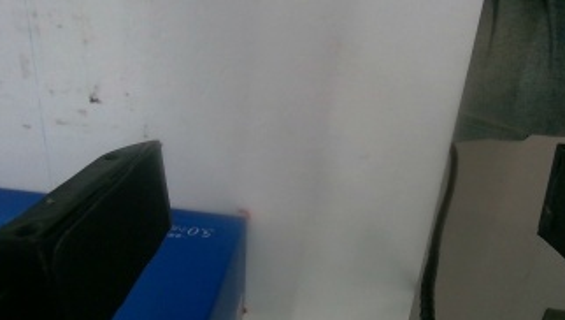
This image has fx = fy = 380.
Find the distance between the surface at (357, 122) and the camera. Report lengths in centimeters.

Around 26.3 cm.

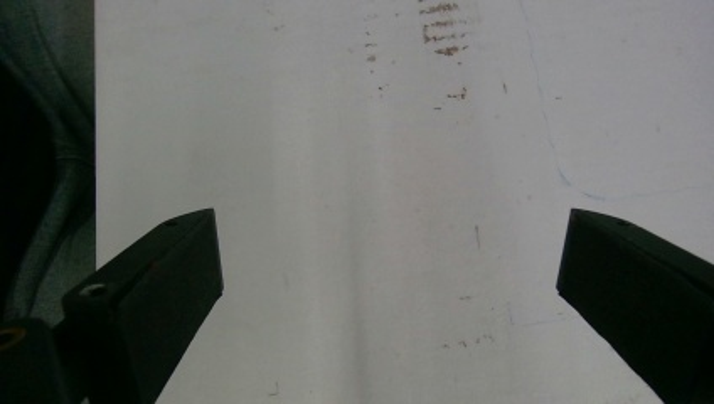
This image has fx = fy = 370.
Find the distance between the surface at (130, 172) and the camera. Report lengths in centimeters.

Around 22.7 cm.

